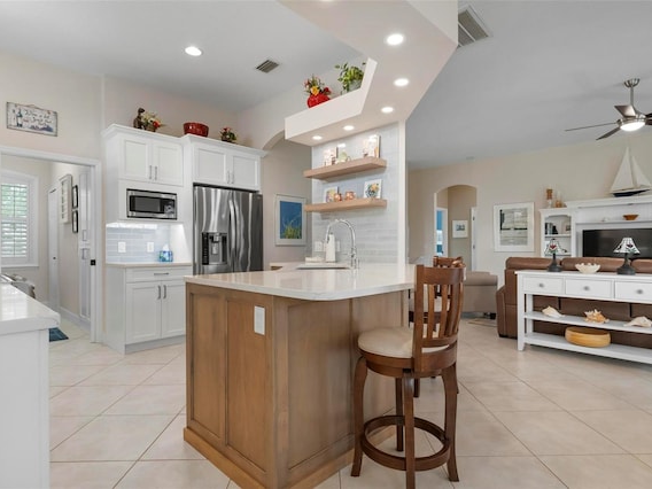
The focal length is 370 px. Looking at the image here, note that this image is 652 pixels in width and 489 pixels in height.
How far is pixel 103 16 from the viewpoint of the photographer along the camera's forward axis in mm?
3111

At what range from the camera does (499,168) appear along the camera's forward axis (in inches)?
307

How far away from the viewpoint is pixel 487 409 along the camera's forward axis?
2.46 metres

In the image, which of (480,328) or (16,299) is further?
(480,328)

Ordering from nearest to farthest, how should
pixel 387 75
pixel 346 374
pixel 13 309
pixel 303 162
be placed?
1. pixel 13 309
2. pixel 346 374
3. pixel 387 75
4. pixel 303 162

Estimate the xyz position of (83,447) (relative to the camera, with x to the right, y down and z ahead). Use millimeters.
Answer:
(-1320, 1101, 2024)

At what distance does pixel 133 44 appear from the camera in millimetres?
3539

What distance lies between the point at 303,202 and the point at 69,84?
3.22 meters

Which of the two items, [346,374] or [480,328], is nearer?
[346,374]

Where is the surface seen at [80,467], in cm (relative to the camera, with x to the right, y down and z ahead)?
(-121, 110, 184)

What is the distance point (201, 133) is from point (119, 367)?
275 centimetres

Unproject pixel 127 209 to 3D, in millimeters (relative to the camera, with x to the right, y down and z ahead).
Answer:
(-2136, -378, 4013)

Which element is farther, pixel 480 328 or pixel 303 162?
pixel 303 162

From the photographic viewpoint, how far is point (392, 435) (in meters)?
2.15

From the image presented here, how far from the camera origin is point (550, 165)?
7.12 m

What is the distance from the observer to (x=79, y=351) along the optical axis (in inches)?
152

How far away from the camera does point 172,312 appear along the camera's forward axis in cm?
410

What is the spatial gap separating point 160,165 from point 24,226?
3.84m

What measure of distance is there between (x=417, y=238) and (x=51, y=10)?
7.81m

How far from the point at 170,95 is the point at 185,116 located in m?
0.29

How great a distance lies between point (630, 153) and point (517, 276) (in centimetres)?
422

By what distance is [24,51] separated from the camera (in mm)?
3695

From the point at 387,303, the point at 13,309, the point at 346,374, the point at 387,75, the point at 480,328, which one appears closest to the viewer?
the point at 13,309
